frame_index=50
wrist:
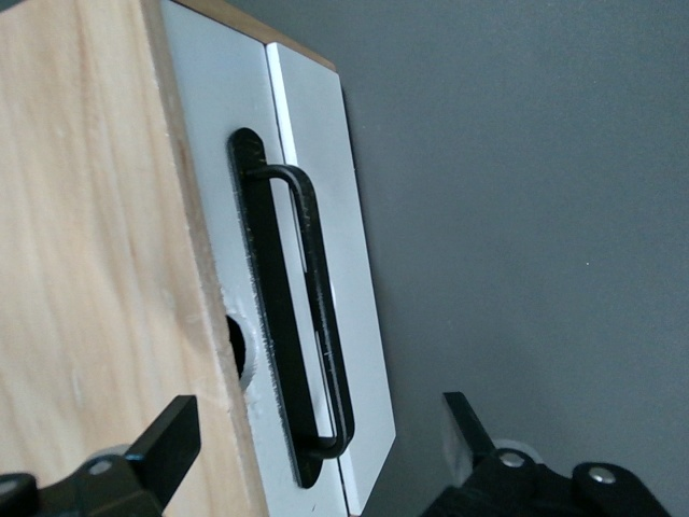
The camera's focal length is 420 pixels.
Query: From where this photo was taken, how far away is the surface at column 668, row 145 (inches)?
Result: 11.1
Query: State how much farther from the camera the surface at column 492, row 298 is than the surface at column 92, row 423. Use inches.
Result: 4.6
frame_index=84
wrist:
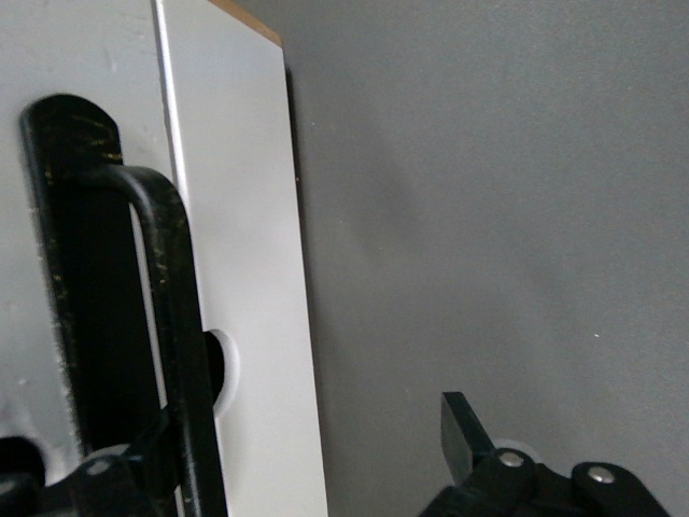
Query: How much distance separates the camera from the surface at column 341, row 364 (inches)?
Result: 11.3
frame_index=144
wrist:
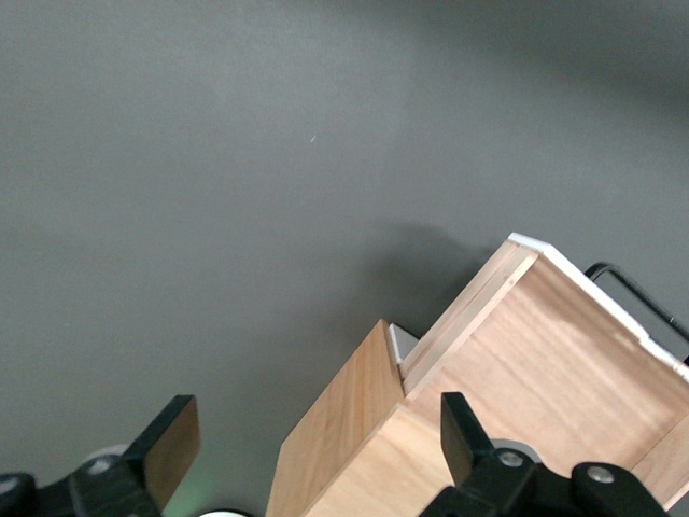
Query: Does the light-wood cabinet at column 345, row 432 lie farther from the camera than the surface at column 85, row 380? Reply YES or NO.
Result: NO
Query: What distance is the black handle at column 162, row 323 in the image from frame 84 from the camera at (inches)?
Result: 4.9
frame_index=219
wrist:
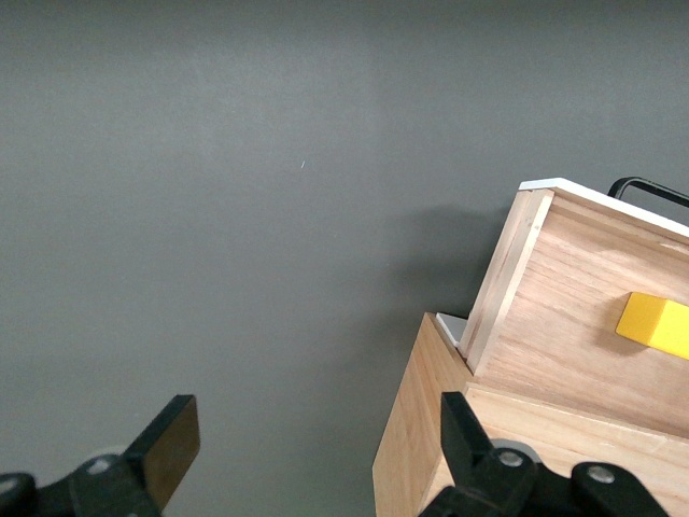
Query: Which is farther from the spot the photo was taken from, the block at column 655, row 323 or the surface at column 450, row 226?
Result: surface at column 450, row 226
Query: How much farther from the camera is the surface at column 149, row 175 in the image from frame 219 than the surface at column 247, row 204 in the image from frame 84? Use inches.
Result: 12.9
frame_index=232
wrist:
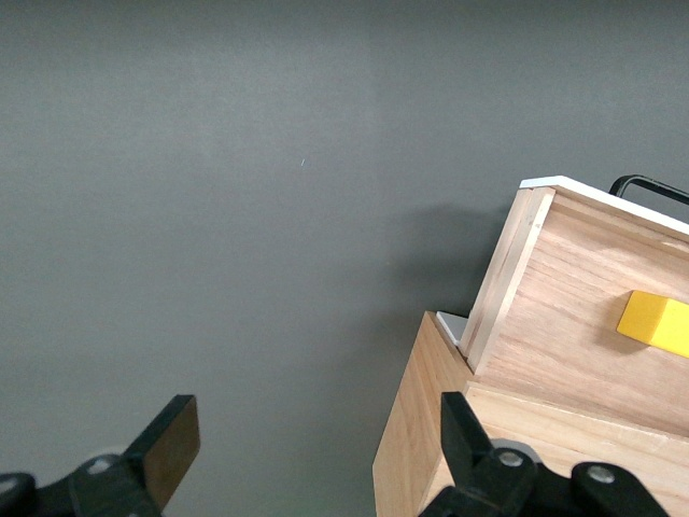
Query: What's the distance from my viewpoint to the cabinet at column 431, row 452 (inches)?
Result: 16.1
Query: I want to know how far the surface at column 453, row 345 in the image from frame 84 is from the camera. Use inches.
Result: 10.2
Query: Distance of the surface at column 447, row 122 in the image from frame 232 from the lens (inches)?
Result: 20.4
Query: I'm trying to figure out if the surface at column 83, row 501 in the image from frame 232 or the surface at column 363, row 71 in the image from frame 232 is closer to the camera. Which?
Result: surface at column 83, row 501 in the image from frame 232
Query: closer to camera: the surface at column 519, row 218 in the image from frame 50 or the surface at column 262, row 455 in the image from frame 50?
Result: surface at column 262, row 455 in the image from frame 50
